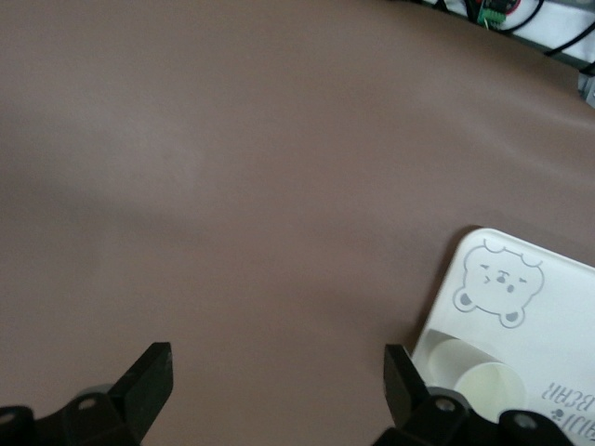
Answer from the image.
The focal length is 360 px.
1. In which direction and by how much should the end effector translate sideways to align with the cream bear tray at pixel (517,301)?
Right by 0.270 metres.
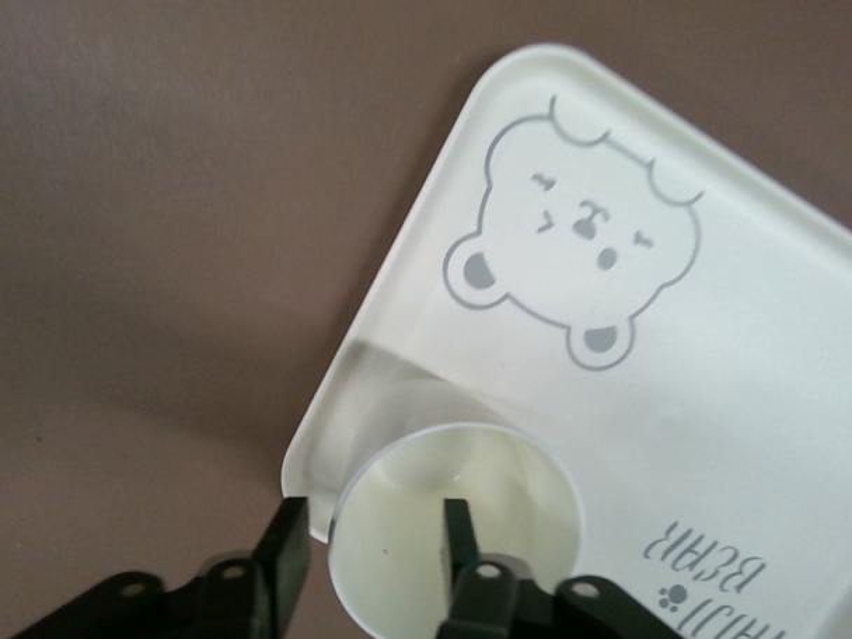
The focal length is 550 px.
2. In which direction and by how much should the end effector translate sideways to align with the cream bear tray at pixel (592,269)?
Right by 0.089 metres.
